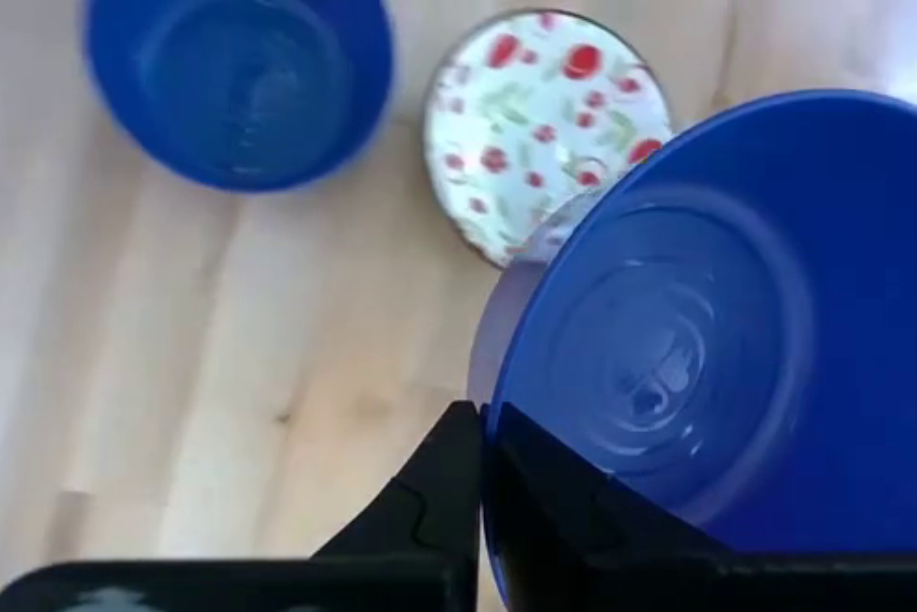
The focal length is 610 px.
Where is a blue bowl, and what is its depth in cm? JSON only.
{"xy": [242, 82], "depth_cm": 28.0}
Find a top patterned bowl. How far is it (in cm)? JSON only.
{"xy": [547, 118], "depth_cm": 30.4}
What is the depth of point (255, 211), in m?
0.282
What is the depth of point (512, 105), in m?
0.299
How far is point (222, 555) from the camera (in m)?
0.280
